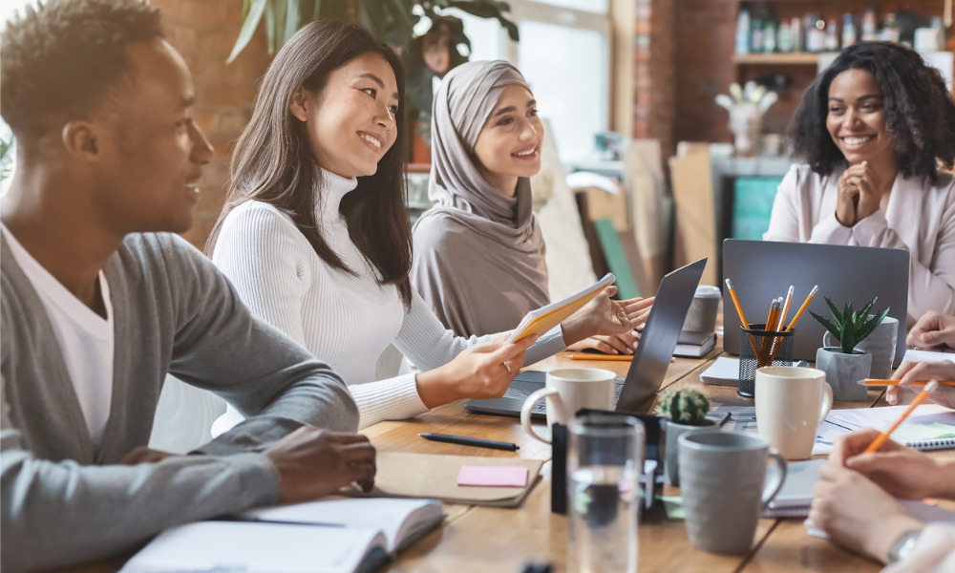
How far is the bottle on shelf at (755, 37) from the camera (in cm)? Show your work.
Edge pixels: (757, 16), (756, 53)
Real size across the line of sight ≈ 22.1 cm
Size in the image = √((757 - 756)² + (53 - 16)²) = 37 px
Focal length ≈ 910 px
Depth = focal length × real size / size in the image = 910 × 22.1 / 37 = 543.5 cm
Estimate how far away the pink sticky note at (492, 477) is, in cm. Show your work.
Edge pixels: (457, 475), (528, 477)
Real size across the line of sight ≈ 8.3 cm
Size in the image = √((528 - 457)² + (477 - 475)²) = 71 px
Depth = focal length × real size / size in the image = 910 × 8.3 / 71 = 106.4 cm
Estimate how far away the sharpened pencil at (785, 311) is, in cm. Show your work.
Edge pixels: (792, 285), (778, 331)
Real size across the line of sight ≈ 8.4 cm
Size in the image = √((792 - 778)² + (331 - 285)²) = 48 px
Depth = focal length × real size / size in the image = 910 × 8.4 / 48 = 159.2 cm
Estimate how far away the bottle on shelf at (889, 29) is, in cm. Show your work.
Edge pixels: (889, 12), (889, 41)
Real size across the line of sight ≈ 16.2 cm
Size in the image = 41 - 12 = 29 px
Depth = focal length × real size / size in the image = 910 × 16.2 / 29 = 508.3 cm
